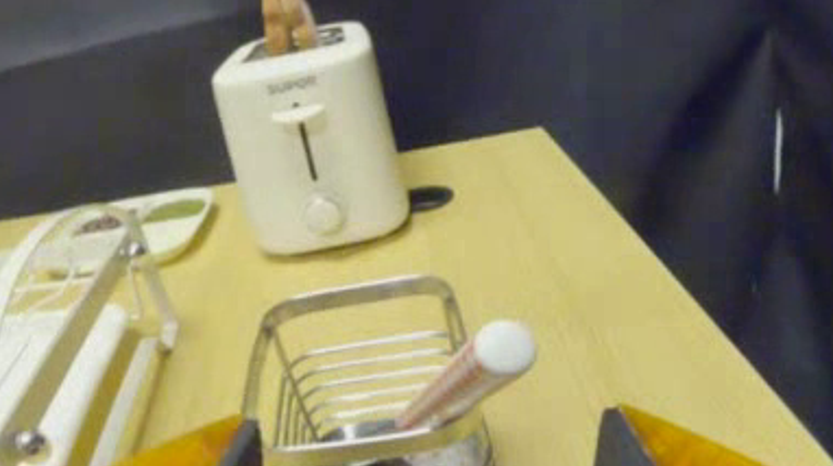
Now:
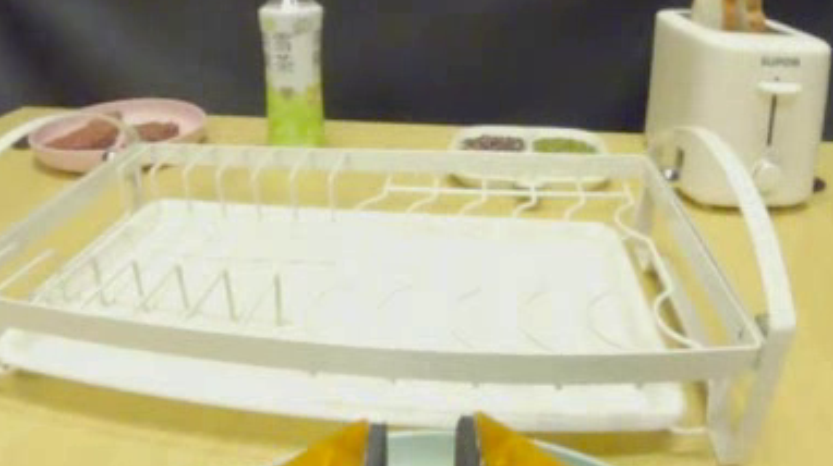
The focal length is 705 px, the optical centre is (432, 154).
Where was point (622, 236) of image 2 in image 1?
[131, 314]
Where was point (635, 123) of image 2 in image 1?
hidden
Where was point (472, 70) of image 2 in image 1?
[117, 140]
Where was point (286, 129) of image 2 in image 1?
out of view
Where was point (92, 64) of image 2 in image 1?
out of view
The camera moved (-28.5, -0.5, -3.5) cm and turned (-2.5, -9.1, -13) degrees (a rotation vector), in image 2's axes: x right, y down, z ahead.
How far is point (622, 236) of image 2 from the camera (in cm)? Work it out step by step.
Match in image 1: (131, 314)
Lens distortion: too large to triangulate
Depth ≈ 48.9 cm
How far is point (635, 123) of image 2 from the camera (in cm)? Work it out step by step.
Match in image 1: hidden, so can't triangulate
Depth ≈ 88.2 cm
